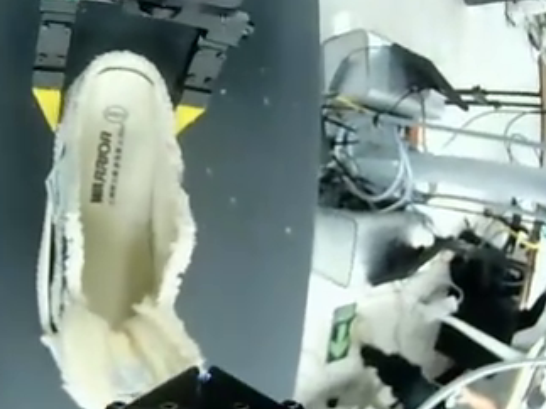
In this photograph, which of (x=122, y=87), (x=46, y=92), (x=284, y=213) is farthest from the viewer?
(x=284, y=213)

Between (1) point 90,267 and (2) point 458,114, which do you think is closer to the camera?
(1) point 90,267

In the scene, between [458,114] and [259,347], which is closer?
[259,347]

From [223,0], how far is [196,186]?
0.191m

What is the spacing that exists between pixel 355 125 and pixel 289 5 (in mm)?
787

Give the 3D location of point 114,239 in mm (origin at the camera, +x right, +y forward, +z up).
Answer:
(-115, 242, -24)

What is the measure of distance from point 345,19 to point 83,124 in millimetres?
1388

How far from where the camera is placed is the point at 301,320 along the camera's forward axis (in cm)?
38.8

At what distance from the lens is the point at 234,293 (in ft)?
1.092

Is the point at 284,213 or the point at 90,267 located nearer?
the point at 90,267

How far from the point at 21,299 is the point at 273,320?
0.815 feet

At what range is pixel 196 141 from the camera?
0.292 meters

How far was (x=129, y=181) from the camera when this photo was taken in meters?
0.242

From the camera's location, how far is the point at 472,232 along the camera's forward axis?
2041 millimetres

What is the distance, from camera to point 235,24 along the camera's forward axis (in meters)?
0.197

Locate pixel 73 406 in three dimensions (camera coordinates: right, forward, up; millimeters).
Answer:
(-179, 254, -187)

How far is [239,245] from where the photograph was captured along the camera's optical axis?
0.329 m

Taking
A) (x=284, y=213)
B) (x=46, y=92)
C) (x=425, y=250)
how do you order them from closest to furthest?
(x=46, y=92)
(x=284, y=213)
(x=425, y=250)

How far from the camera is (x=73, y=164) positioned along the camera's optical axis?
0.610ft

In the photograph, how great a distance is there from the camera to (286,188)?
349 millimetres

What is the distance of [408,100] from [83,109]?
42.80 inches

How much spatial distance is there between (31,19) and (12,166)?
119 millimetres

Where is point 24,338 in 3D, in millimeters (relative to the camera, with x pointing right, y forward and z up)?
(-201, 227, -109)
